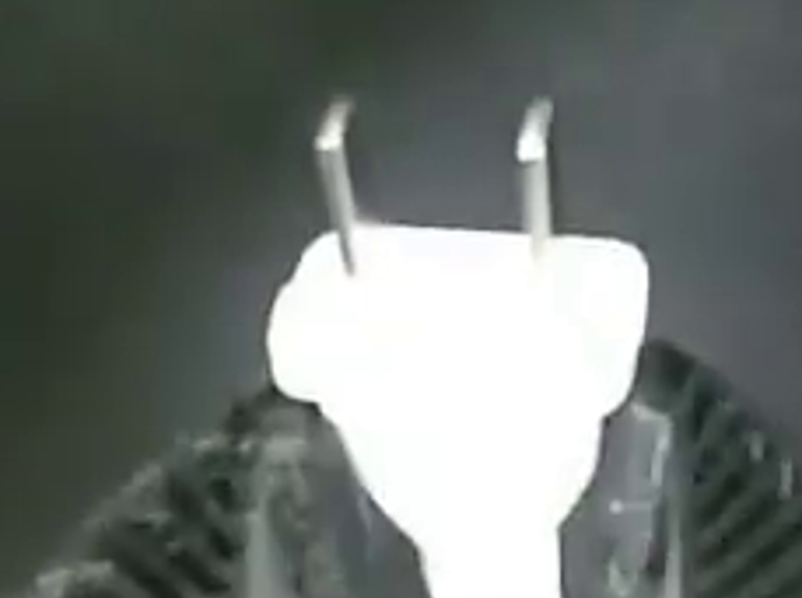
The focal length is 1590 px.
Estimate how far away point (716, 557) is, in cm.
10.8
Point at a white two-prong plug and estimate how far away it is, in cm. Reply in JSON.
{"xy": [464, 354], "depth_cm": 12.8}
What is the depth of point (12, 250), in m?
0.19
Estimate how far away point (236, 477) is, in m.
0.12
